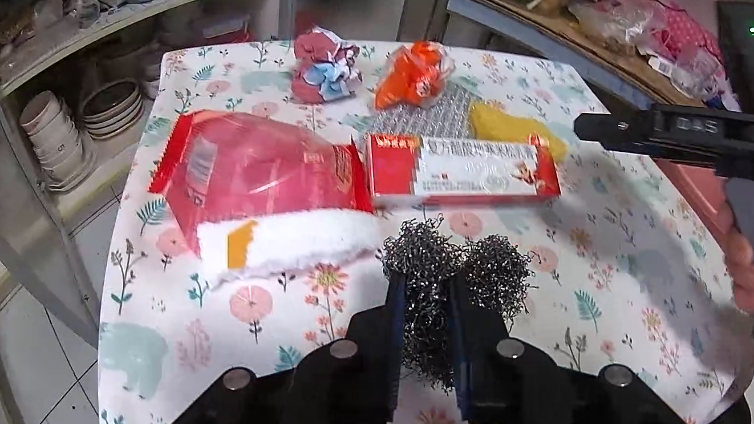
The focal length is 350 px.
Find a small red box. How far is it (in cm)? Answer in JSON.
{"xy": [409, 169], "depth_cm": 20.7}
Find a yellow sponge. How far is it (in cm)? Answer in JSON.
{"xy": [494, 125], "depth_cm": 26.8}
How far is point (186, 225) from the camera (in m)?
0.154
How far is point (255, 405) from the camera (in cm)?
6.0
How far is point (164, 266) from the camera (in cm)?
14.5
